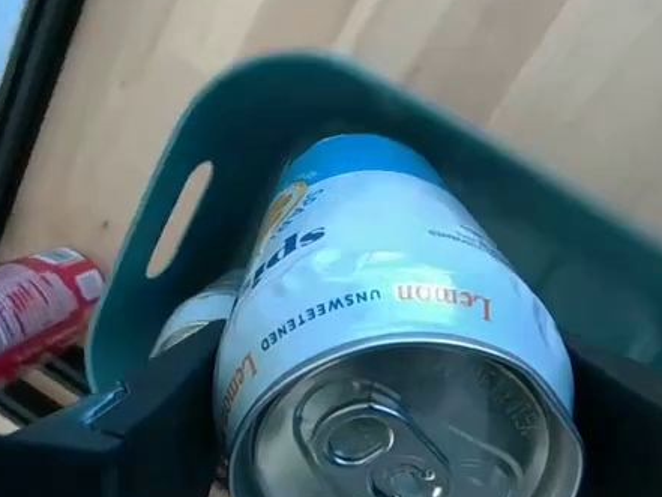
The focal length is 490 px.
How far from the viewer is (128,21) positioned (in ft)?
0.957

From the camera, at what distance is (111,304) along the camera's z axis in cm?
20.5

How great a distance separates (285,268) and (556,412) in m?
0.048

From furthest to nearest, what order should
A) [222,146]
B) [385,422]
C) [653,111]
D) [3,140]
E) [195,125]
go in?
1. [3,140]
2. [653,111]
3. [222,146]
4. [195,125]
5. [385,422]

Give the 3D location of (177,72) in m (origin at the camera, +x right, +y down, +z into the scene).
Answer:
(-0.093, -0.106, 0.294)

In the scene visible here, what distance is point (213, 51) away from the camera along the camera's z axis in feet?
0.940

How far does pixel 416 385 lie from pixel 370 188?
45 millimetres

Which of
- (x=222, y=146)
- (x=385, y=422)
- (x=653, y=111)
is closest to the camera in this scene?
(x=385, y=422)

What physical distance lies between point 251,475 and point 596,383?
0.057 m

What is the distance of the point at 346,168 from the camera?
11.8 centimetres

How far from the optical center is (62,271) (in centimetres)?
29.6

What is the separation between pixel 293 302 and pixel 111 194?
0.939 feet

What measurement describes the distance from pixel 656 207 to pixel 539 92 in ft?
0.292

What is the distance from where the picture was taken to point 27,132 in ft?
1.029

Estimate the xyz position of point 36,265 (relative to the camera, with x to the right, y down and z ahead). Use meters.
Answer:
(-0.177, 0.010, 0.287)

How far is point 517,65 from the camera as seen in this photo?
259mm

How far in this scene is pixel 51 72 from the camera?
30.4 centimetres

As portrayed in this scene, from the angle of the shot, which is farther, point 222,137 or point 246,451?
point 222,137

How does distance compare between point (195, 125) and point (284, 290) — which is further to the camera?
point (195, 125)

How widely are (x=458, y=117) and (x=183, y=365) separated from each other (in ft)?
0.761

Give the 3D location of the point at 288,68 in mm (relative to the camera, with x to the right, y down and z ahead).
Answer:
(-15, -62, 169)

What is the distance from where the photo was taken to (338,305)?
72mm

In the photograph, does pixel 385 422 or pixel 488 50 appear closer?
pixel 385 422
